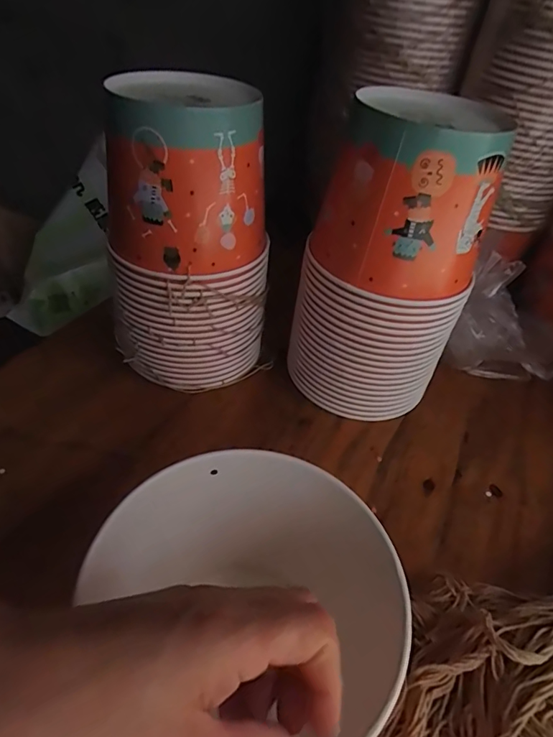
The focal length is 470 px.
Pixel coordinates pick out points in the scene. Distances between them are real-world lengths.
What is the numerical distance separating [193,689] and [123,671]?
2.4cm

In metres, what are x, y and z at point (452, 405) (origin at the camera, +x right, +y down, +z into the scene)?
(0.200, 0.042, 0.532)

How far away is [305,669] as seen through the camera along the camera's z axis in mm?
181

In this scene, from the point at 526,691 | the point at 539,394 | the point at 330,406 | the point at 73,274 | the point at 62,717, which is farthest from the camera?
the point at 73,274

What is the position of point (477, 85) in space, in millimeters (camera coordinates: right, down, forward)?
(223, -313, 518)

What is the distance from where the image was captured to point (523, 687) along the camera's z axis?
0.919 ft

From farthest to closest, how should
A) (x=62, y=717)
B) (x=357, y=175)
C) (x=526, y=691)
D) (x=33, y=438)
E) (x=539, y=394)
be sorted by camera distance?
(x=539, y=394)
(x=33, y=438)
(x=357, y=175)
(x=526, y=691)
(x=62, y=717)

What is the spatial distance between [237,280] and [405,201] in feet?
0.548

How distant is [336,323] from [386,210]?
12.4cm

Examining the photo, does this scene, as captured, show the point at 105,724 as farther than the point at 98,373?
No

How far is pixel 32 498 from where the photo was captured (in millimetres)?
407

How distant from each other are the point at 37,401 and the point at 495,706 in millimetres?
461

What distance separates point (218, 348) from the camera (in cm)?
48.6

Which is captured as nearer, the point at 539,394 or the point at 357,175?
the point at 357,175

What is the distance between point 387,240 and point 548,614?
291mm

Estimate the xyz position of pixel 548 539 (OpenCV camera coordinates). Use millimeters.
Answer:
(244, 153, 421)

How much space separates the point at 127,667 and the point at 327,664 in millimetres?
77

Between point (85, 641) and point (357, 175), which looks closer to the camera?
point (85, 641)

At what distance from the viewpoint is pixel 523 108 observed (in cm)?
49.4

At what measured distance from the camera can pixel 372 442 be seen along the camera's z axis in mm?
483

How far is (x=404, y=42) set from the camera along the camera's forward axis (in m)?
0.501

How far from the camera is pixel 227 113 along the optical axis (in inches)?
14.14

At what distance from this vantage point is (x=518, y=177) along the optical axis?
542mm
